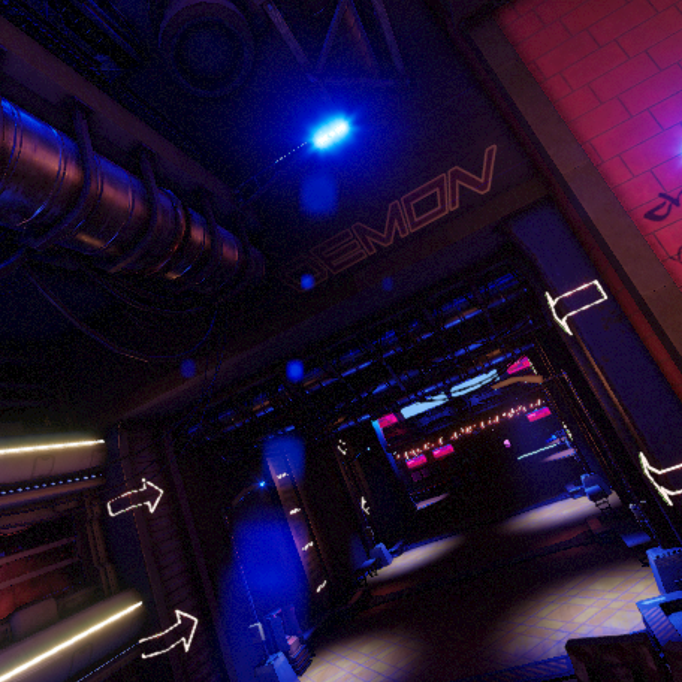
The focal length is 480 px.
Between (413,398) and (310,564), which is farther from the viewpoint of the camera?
(413,398)

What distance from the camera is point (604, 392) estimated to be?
481 inches

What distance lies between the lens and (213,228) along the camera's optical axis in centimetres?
1029

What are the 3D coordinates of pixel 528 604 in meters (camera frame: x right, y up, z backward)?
(5.48, -7.80, -15.14)

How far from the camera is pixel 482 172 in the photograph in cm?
1135

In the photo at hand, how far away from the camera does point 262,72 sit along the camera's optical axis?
47.3 ft

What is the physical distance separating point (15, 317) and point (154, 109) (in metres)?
7.39

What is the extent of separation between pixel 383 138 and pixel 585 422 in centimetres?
1262

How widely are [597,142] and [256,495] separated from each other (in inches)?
700

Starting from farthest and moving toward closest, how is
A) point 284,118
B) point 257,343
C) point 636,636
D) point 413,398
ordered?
point 413,398
point 284,118
point 257,343
point 636,636

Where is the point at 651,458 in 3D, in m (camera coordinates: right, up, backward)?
(5.98, -2.25, -9.99)

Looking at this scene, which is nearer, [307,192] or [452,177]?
[452,177]

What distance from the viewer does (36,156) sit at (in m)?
6.29

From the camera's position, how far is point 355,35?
35.4 feet

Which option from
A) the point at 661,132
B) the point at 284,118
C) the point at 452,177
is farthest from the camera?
the point at 284,118

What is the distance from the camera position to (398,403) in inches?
995

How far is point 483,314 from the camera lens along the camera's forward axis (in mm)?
15152

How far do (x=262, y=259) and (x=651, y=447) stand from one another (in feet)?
31.5

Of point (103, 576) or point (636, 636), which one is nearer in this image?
point (636, 636)

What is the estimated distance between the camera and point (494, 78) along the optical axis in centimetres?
965

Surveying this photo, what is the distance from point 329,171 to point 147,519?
11648mm

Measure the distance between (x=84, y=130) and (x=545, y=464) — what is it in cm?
4194

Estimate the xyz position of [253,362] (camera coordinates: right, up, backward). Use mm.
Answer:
(-2686, -620, -14241)
